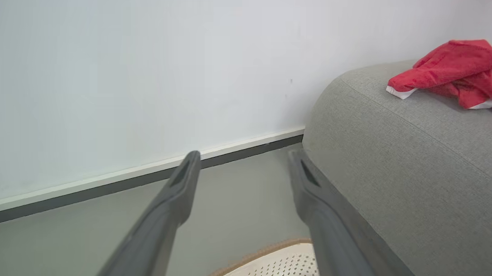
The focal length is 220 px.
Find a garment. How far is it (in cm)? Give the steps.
Location: (465, 71)
Edges: (455, 97), (463, 40)
Size in pixels = √((463 − 455)² + (97 − 40)²) = 58 px
Real size ≈ 9.0 cm
Depth = focal length × real size / size in pixels = 220 × 9.0 / 58 = 34.1 cm
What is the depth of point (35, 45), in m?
0.34
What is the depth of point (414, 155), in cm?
35.9
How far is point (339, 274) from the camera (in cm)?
6.9
